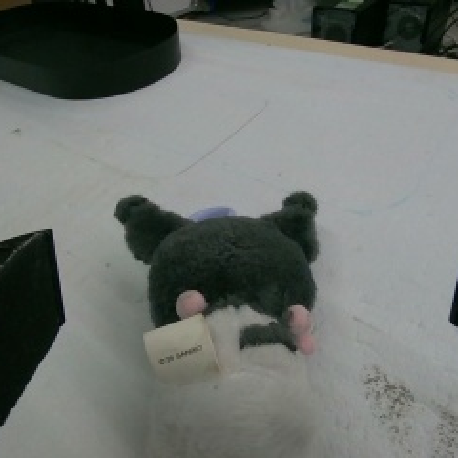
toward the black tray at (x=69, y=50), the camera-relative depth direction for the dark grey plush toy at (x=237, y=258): farther
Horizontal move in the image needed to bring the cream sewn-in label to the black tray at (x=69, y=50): left.
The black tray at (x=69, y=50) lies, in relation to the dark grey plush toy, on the left side of it in the image.
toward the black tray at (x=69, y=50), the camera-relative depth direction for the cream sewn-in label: farther
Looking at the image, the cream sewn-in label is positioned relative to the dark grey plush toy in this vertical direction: down.
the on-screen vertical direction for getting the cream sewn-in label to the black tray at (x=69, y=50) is up
